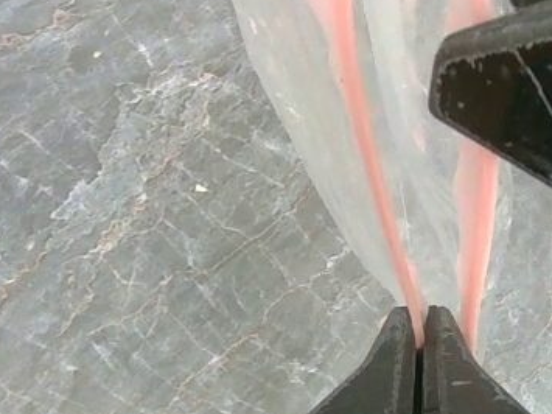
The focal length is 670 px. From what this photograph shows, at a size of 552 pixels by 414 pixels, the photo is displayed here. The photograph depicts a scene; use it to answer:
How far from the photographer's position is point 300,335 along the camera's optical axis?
31.1cm

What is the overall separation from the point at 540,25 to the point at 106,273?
0.255 metres

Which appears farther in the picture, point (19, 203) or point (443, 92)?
point (19, 203)

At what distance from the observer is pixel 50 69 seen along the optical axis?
1.061 feet

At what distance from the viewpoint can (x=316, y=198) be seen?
330 millimetres

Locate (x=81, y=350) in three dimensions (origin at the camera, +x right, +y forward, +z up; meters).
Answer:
(-0.076, 0.294, -0.059)

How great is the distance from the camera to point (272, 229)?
0.322 metres

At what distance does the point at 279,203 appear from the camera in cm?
32.6

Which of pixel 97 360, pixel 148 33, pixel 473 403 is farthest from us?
pixel 148 33

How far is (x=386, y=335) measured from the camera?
0.397ft

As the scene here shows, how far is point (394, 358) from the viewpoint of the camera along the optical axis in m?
0.107

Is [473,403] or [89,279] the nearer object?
[473,403]

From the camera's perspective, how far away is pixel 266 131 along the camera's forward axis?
0.334 m

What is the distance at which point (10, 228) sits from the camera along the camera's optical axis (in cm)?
30.2

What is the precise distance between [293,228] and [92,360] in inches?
4.00

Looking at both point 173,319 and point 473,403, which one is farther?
point 173,319

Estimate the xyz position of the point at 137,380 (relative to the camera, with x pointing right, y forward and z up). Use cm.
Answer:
(-5.5, 29.4, -7.2)

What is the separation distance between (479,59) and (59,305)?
0.249 meters

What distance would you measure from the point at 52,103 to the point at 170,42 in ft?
0.194

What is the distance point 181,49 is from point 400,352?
0.255 metres

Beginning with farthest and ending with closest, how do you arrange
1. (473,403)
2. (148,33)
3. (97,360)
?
(148,33)
(97,360)
(473,403)

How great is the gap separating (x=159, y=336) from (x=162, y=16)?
150 mm

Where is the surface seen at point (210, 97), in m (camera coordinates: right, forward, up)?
(-0.028, 0.334, 0.051)
